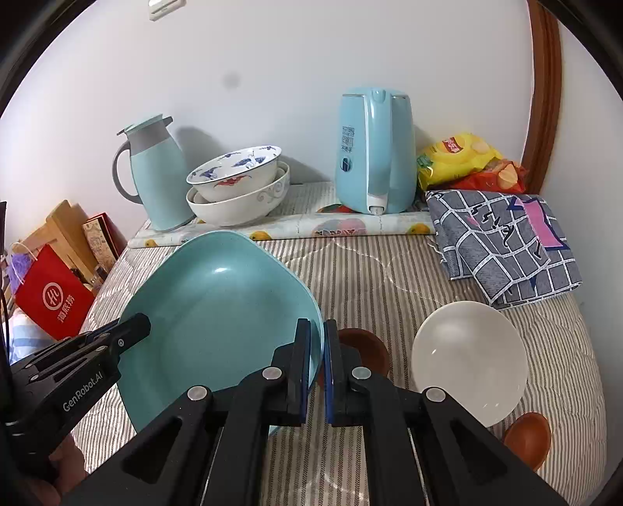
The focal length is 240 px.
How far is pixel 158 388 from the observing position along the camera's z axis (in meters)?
0.125

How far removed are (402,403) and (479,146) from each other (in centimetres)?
45.8

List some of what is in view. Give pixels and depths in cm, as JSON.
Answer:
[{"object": "plain white wall", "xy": [311, 58], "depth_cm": 32.1}]

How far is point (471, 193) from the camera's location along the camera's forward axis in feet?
0.971

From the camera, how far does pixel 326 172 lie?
494 millimetres

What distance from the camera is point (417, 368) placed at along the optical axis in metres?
0.167

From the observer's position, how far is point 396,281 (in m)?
0.300

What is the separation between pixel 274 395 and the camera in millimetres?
69

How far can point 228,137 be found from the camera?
1.442 feet

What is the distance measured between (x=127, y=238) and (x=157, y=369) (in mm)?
772

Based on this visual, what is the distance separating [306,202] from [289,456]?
0.405m

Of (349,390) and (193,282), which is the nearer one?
(349,390)

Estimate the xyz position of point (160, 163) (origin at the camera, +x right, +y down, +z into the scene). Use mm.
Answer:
(-296, -193, 357)

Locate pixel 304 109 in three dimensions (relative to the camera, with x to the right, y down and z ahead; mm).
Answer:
(-22, -305, 398)

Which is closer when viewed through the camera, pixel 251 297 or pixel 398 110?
pixel 251 297

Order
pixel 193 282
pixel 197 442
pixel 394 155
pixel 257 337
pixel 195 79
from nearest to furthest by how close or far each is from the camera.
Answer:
pixel 197 442 → pixel 257 337 → pixel 193 282 → pixel 394 155 → pixel 195 79

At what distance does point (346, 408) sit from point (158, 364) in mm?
145

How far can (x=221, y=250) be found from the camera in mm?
161
